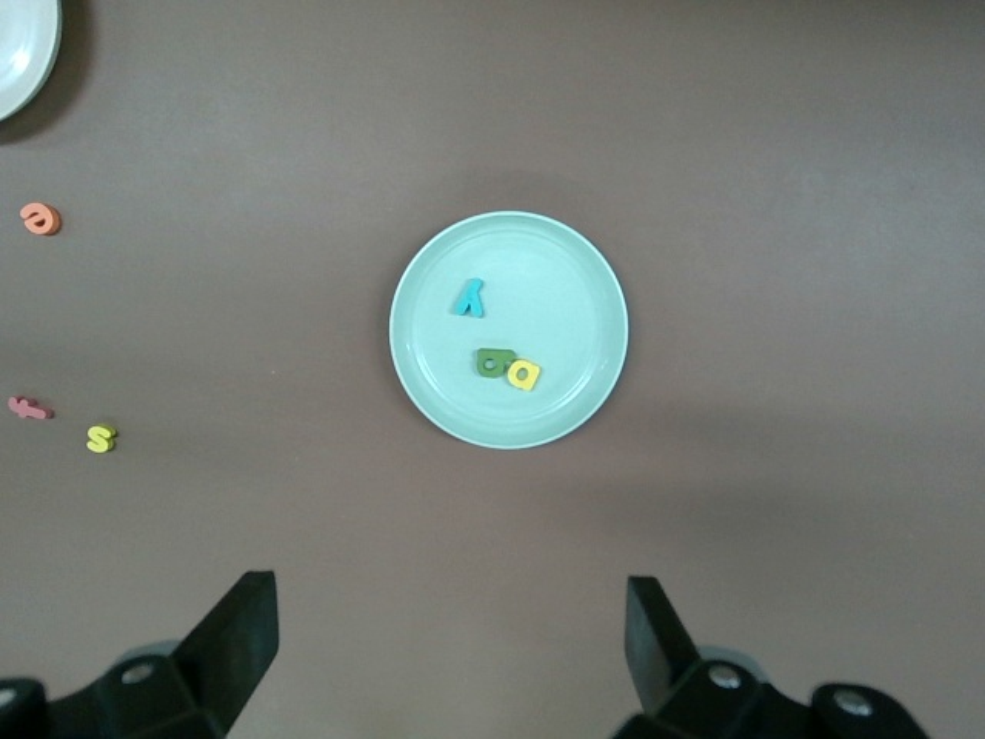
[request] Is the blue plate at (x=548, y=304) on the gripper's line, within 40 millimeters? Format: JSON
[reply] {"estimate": false}
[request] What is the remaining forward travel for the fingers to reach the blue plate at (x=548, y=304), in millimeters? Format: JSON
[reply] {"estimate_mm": 356}
